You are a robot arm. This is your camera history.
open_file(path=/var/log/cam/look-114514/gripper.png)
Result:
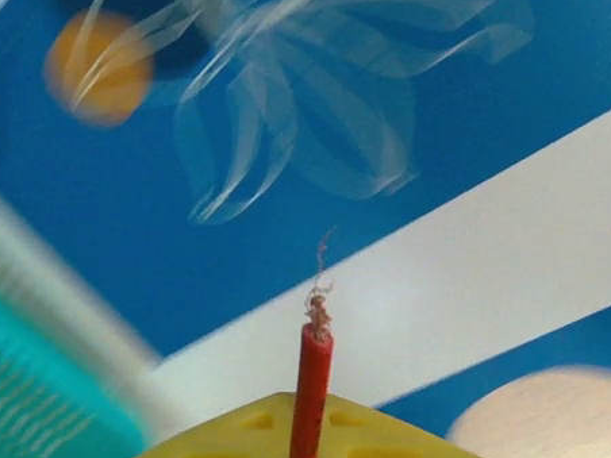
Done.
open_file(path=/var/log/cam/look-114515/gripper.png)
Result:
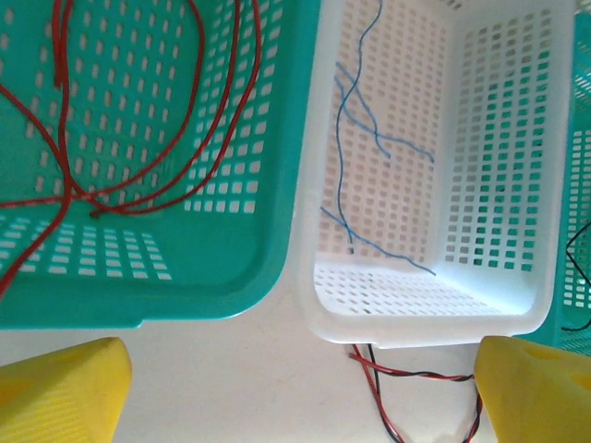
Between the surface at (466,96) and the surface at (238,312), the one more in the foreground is the surface at (238,312).
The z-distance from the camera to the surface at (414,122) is 36.6 centimeters.
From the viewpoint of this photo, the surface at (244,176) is 19.6 centimeters away.
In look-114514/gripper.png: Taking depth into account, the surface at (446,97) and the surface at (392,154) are 4.5 centimeters apart.
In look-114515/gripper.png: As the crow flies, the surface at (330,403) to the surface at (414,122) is 28.1 centimeters.
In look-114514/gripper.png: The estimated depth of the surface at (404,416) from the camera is 41.9 centimeters.
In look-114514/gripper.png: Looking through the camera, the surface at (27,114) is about 33.5 centimeters away.
